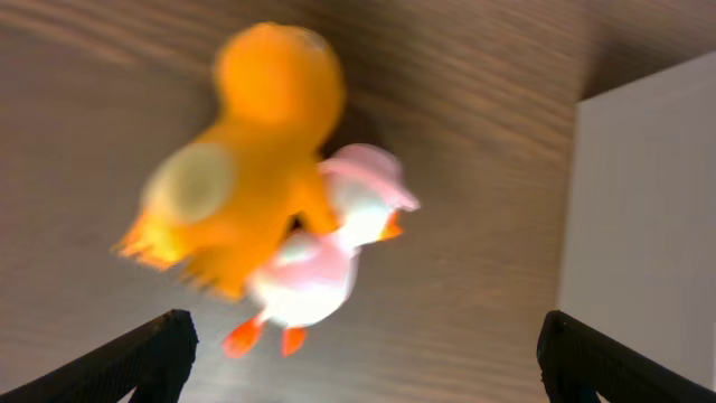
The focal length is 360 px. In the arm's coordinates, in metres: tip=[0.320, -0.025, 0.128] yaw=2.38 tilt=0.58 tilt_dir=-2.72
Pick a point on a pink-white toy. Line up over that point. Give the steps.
Pink-white toy: pixel (302, 283)
Going straight down, the gripper lands at: (316, 281)
Gap right in the picture ≈ -0.006 m
Gap up in the picture ≈ -0.001 m
Picture right, in the arm's axes = (cos(yaw), sin(yaw)) = (cos(2.38), sin(2.38)) = (-0.724, 0.690)
Picture up, in the arm's axes = (-sin(yaw), cos(yaw)) = (-0.690, -0.724)
Move = gap right · picture right + gap up · picture up = -0.006 · (-0.724, 0.690) + (-0.001) · (-0.690, -0.724) = (0.005, -0.003) m
Goal = tip + move = (0.320, -0.025) + (0.005, -0.003) = (0.325, -0.028) m
Distance to move = √(0.005² + (-0.003)²) = 0.006 m
Lined up to begin with (within 0.02 m)? 0.006 < 0.02, so yes
